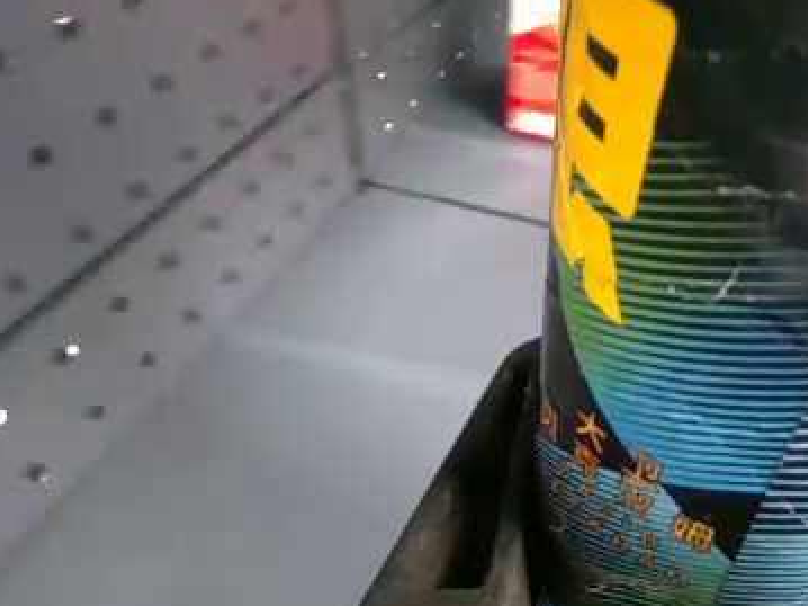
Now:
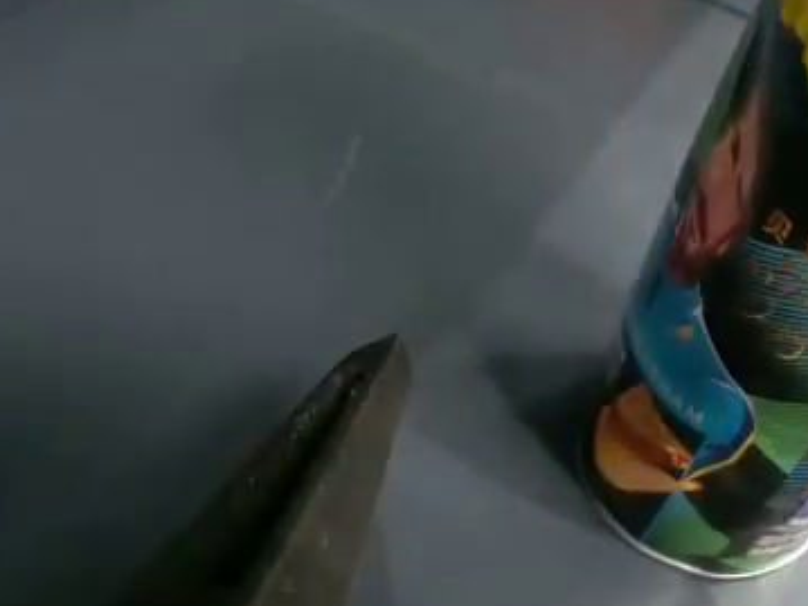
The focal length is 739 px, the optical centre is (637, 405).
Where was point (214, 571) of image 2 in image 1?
on the gripper
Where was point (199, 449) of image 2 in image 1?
out of view
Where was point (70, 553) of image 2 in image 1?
out of view
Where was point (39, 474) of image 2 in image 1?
out of view
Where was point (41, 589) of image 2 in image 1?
out of view
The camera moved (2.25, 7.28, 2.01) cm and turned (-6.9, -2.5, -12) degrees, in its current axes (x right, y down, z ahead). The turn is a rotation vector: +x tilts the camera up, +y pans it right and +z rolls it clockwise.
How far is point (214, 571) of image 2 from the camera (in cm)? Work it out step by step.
Same point in image 1: it moves with the camera, so can't triangulate
Depth by eye: about 7.8 cm
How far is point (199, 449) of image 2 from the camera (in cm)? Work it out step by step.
Same point in image 1: out of view, so can't triangulate
Depth by eye: about 15.2 cm
